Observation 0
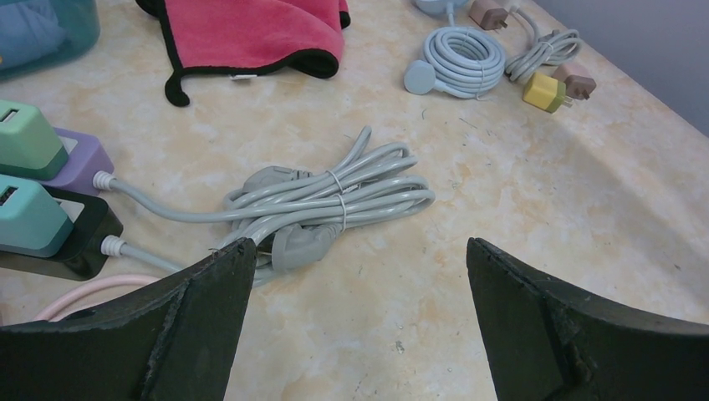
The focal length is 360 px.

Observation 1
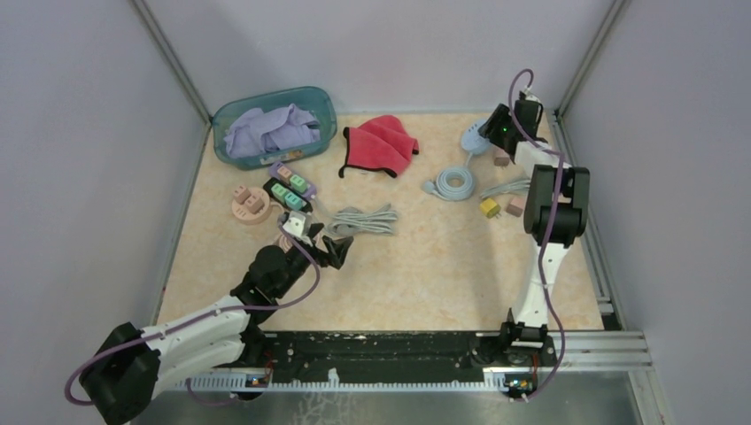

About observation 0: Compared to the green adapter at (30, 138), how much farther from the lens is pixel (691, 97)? 37.1 centimeters
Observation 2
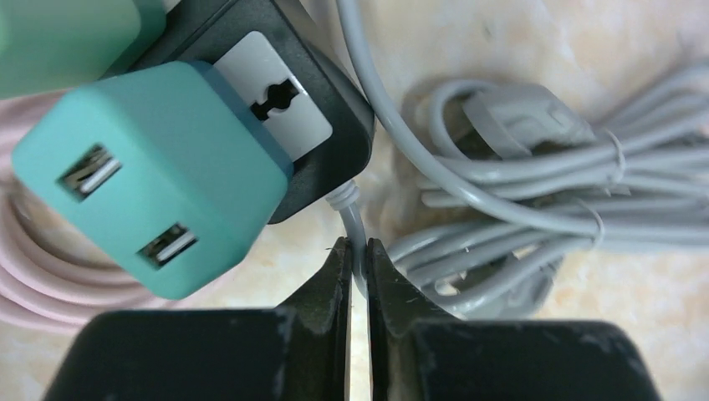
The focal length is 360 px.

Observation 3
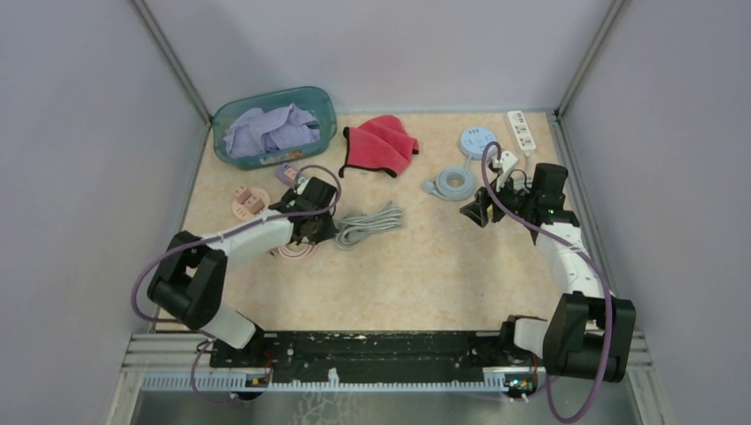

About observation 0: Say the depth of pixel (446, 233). 32.7 centimeters
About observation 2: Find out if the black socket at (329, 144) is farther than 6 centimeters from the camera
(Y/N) Y
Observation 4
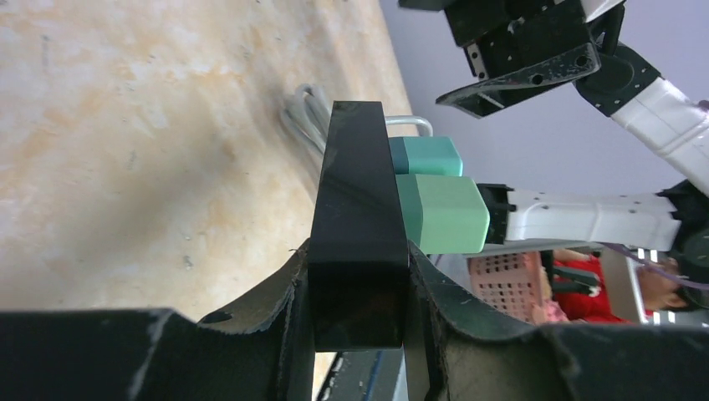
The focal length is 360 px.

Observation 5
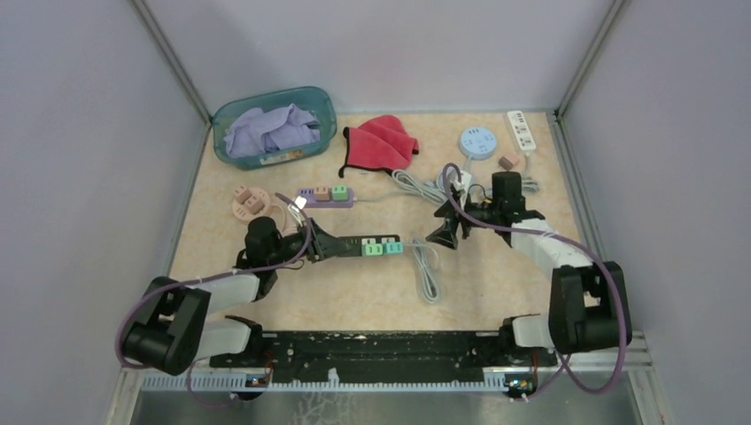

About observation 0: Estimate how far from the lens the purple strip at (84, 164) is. 25.3 centimeters
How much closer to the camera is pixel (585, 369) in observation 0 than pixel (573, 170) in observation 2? 7.8 centimeters
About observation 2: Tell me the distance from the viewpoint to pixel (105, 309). 14.7 centimeters
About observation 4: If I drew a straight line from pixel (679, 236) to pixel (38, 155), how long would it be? 59.4 centimeters
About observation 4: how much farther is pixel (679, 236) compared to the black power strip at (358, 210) 30.0 centimeters
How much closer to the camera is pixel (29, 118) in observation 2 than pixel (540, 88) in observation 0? 33.6 centimeters
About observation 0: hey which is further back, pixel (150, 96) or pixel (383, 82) pixel (383, 82)
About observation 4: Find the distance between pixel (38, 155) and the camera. 15.2 centimeters
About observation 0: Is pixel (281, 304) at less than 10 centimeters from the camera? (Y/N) N
